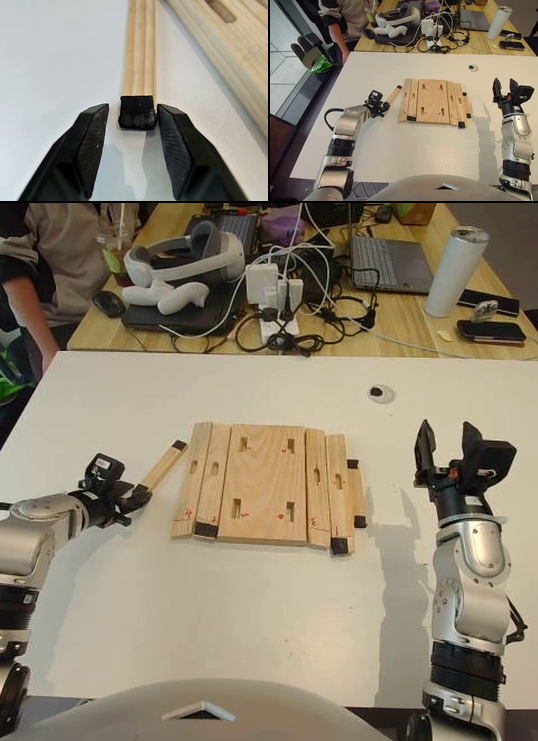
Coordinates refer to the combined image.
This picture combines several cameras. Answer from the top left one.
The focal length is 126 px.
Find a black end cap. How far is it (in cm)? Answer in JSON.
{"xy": [137, 113], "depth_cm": 9.3}
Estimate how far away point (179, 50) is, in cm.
12.9
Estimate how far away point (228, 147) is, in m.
0.09
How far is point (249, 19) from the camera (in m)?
0.11
